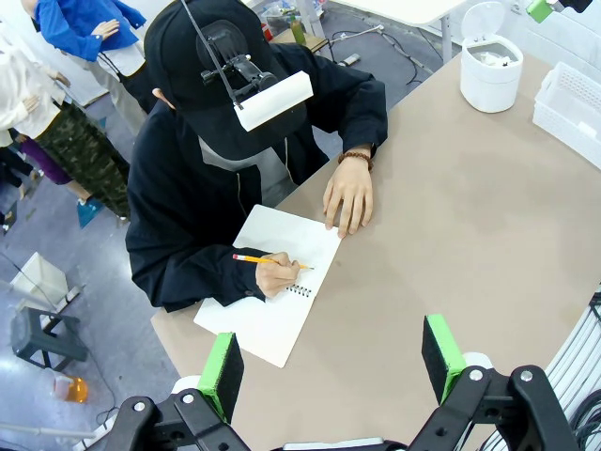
Question: What's the depth to the notebook at (273, 296)?
Answer: 58.0 cm.

Question: What depth does the camera see pixel (531, 349) at?
Answer: 44.3 cm.

Question: From the camera, how far is pixel (100, 67)?
Answer: 141.1 cm.

